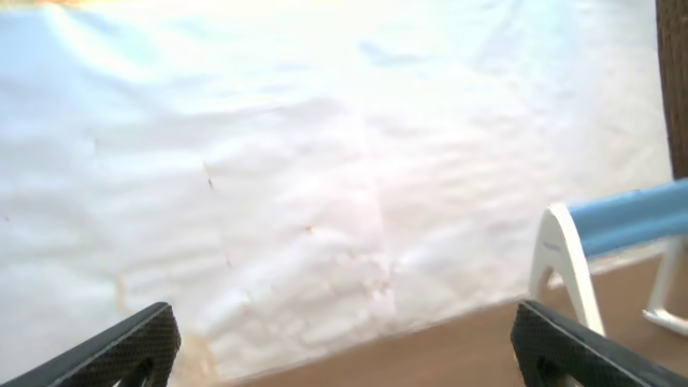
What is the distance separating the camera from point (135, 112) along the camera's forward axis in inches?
22.99

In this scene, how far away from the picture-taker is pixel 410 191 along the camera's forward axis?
715 millimetres

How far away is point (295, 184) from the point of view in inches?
25.83

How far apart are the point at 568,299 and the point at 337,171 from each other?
1.879 feet

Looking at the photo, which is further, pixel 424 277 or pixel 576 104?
pixel 576 104

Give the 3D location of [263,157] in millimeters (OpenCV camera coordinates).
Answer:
(-133, -68, 640)

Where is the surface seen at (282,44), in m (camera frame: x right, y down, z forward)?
(-0.100, -0.276, 0.640)

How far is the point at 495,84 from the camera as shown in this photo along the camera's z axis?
75.6 centimetres

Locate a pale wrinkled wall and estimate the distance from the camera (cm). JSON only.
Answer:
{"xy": [323, 161], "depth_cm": 66.8}

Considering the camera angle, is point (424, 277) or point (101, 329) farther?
point (424, 277)

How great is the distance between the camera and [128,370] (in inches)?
3.17

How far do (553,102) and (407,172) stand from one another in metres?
0.400

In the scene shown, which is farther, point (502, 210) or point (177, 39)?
point (502, 210)

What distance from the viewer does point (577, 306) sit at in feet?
1.449

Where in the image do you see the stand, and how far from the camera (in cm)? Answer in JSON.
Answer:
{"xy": [602, 242], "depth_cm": 45.6}

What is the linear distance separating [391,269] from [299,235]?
0.203m

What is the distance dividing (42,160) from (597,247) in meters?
0.828

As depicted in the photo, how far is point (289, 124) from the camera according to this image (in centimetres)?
64.9

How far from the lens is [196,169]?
611 millimetres
